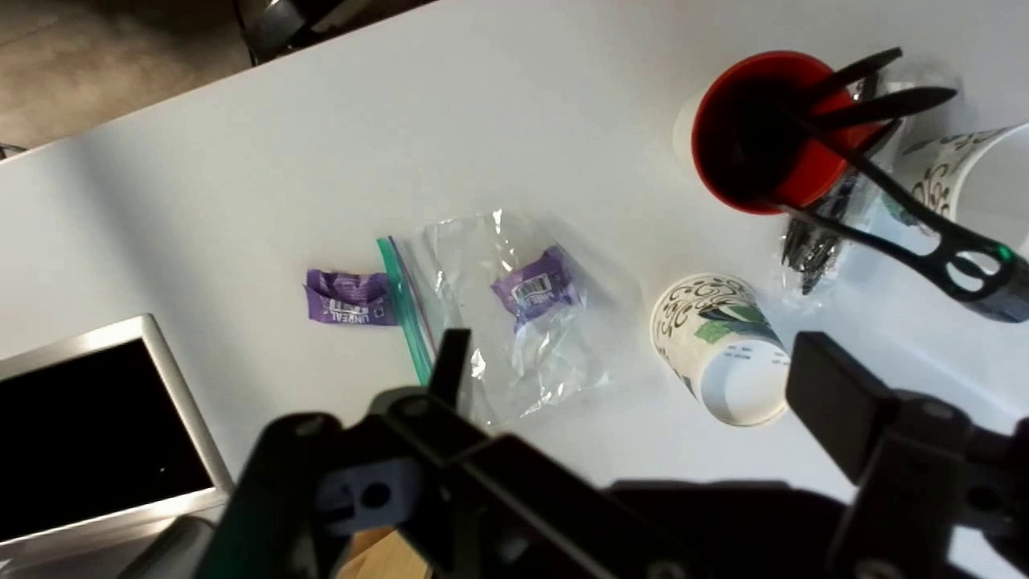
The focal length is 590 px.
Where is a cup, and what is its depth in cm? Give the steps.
Position in the image: (716, 342)
Opposite edges: (677, 376), (769, 325)
Apparent size = √((769 - 677)² + (376 - 325)²) = 105 px
True size ≈ 6.7 cm
Depth = focal length · true size / apparent size = 590 · 6.7 / 105 = 37.6 cm
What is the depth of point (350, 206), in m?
0.471
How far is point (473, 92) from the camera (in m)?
0.442
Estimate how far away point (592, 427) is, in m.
0.508
